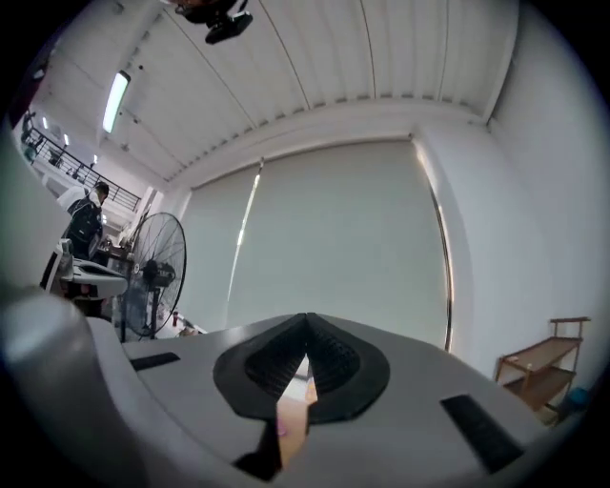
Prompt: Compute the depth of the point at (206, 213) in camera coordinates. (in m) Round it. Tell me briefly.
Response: 1.80 meters from the camera.

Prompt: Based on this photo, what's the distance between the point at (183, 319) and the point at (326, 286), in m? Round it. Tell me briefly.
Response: ~1.78 meters

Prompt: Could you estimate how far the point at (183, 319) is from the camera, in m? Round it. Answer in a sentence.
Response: Its depth is about 1.32 meters.

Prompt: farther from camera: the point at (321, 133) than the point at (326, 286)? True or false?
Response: True

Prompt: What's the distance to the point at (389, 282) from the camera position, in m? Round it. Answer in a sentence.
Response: The depth is 0.88 meters.

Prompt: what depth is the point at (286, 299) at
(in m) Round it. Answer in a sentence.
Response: It's 1.06 meters away.

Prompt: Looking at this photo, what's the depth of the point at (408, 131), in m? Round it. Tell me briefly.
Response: Looks like 1.05 meters.

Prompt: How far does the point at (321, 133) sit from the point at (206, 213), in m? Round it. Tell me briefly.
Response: 1.80 meters or so.

